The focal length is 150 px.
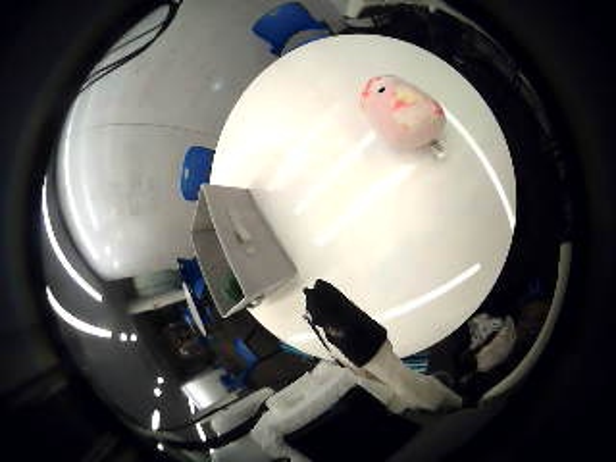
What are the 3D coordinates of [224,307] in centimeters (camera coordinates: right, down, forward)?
(-25.1, 24.6, 37.3)

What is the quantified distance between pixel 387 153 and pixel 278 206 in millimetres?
288

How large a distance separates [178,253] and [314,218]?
4280 mm

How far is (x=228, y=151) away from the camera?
1.784ft

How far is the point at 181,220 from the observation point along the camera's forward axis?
7.367ft

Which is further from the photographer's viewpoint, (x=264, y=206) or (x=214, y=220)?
(x=264, y=206)

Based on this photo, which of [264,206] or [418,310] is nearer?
[418,310]

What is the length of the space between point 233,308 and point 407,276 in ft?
1.216

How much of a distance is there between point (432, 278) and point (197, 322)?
292.6 centimetres

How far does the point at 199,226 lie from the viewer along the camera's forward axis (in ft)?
1.479

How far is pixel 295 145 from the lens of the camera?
0.334 metres

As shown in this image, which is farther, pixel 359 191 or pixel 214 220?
pixel 214 220

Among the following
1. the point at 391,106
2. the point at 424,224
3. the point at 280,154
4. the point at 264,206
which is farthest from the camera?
the point at 264,206

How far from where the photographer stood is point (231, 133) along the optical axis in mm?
524

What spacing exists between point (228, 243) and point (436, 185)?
1.329 ft

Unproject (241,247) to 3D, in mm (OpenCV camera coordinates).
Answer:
(-142, 44, 301)

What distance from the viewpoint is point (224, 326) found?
9.652 feet

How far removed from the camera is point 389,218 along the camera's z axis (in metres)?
0.230

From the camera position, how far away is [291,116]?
333 mm

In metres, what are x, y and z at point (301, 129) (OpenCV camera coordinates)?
(-0.012, -0.245, 0.320)

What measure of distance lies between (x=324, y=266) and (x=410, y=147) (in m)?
0.283

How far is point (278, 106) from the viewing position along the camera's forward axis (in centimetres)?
35.9

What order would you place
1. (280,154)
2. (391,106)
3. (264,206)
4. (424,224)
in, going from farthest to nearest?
(264,206) > (280,154) > (424,224) > (391,106)
